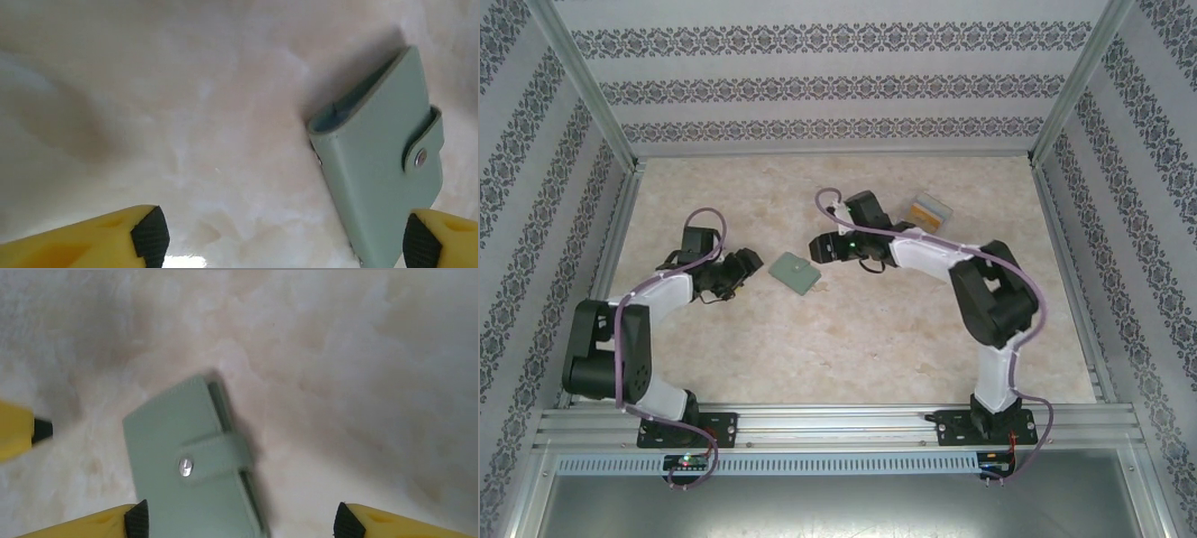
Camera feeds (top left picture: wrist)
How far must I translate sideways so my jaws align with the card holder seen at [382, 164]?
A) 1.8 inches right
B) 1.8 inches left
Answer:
A
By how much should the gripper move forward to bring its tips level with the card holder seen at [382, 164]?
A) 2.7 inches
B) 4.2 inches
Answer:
A
